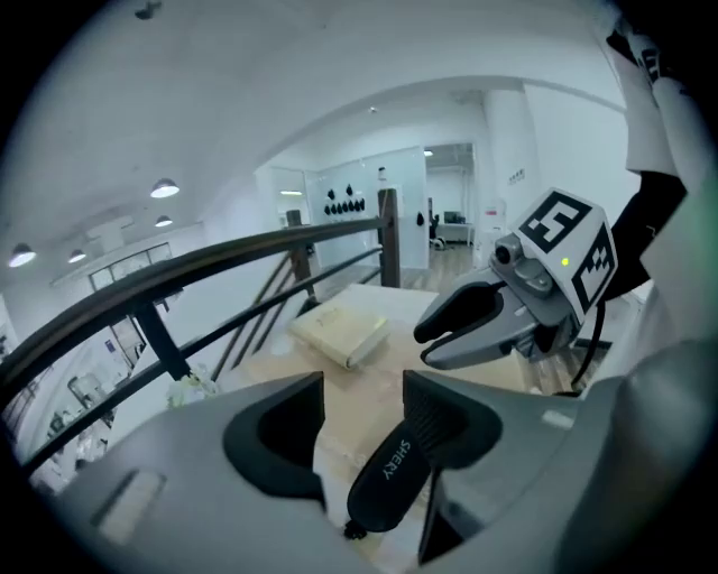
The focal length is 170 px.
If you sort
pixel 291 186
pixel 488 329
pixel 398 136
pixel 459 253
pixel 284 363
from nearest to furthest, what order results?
pixel 488 329 < pixel 284 363 < pixel 398 136 < pixel 291 186 < pixel 459 253

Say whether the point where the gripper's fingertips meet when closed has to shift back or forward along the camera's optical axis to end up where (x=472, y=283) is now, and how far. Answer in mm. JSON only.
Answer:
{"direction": "forward", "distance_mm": 45}

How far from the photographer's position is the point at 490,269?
0.149m

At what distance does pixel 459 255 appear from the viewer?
3905 mm

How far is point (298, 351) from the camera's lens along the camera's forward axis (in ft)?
1.276

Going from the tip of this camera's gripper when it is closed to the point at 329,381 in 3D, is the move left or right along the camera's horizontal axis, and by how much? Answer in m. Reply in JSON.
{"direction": "left", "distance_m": 0.069}

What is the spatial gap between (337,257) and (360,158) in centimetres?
227.4

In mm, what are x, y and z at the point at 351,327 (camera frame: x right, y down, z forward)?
(-21, 90, 390)

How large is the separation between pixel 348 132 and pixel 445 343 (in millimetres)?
4275

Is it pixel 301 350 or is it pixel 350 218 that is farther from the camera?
pixel 350 218

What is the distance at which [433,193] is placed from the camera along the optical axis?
403.7 cm

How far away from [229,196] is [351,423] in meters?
4.303

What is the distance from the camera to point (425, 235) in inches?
123.61

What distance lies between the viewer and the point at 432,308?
0.169 metres

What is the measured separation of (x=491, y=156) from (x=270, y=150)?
9.776 feet

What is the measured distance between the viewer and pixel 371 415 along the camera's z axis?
23.6 cm

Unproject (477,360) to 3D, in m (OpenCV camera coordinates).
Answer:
(0.093, 0.056, 0.113)

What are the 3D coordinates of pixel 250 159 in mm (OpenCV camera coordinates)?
(-1755, -2087, 2018)

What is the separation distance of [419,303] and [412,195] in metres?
3.151

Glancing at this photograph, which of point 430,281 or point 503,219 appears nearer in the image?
point 503,219

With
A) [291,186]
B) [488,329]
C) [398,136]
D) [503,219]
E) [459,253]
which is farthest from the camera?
[459,253]

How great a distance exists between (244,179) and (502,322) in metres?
3.874

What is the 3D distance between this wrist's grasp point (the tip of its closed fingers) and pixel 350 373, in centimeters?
24.1

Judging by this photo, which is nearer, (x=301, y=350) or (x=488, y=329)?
(x=488, y=329)

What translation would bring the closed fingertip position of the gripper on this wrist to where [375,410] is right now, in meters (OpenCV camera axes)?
(0.016, 0.146, 0.132)

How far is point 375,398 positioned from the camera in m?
0.264

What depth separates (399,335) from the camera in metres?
0.413
